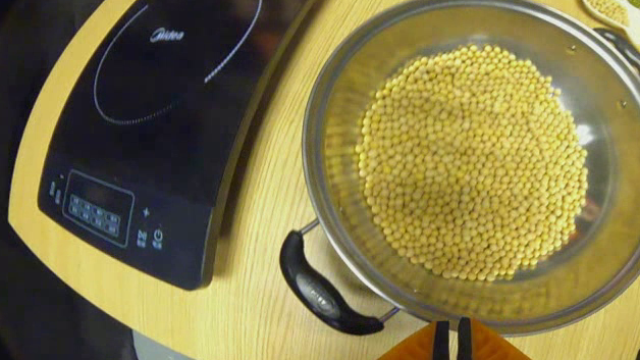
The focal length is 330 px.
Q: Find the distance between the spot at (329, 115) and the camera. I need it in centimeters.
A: The camera is separated from the spot at (329, 115) by 21.7 cm.
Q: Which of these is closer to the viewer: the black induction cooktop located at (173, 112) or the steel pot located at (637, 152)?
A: Checking the black induction cooktop located at (173, 112) against the steel pot located at (637, 152), the one with less depth is the steel pot.
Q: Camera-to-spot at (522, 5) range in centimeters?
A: Measured from the camera, the spot at (522, 5) is 19.3 cm away.
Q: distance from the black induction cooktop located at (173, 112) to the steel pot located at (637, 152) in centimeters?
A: The actual distance between the black induction cooktop located at (173, 112) and the steel pot located at (637, 152) is close to 37.7 cm.
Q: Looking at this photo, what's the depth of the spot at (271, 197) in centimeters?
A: The camera sees the spot at (271, 197) at a depth of 26.1 cm.
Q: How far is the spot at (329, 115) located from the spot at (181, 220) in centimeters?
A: The spot at (329, 115) and the spot at (181, 220) are 13.8 cm apart.
